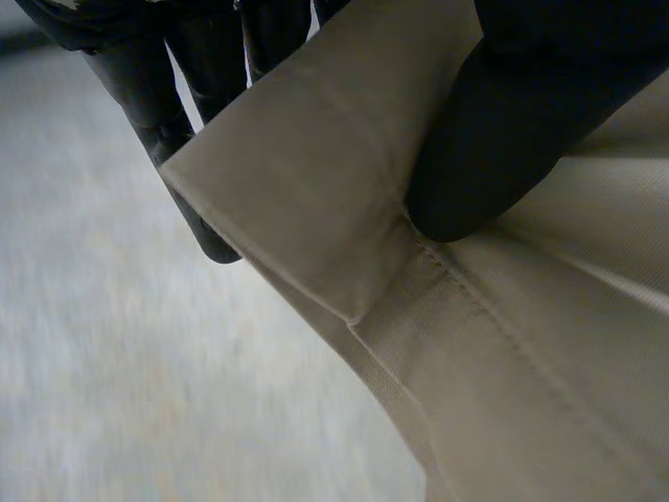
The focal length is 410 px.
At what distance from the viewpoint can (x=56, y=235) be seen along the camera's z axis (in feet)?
2.666

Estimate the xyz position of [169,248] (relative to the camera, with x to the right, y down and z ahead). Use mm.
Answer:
(-326, -12, 804)

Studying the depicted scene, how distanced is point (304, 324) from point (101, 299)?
1.225 ft

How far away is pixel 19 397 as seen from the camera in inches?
25.52

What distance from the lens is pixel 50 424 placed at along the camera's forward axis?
0.629 meters

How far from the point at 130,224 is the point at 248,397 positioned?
17.31 inches

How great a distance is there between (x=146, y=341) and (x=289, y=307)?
250 millimetres

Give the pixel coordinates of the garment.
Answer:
[315,199]

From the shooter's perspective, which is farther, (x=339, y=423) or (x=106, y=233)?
(x=106, y=233)

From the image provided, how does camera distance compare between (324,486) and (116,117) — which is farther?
(116,117)

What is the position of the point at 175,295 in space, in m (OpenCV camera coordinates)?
(-0.294, 0.075, 0.751)

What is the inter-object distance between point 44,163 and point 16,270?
0.278 metres

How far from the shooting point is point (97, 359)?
68.4cm

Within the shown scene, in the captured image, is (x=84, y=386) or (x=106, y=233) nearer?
(x=84, y=386)

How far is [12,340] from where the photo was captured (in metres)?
0.697

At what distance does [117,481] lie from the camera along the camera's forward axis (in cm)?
59.1

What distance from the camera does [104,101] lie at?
1.027 metres

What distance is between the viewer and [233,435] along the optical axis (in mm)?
629
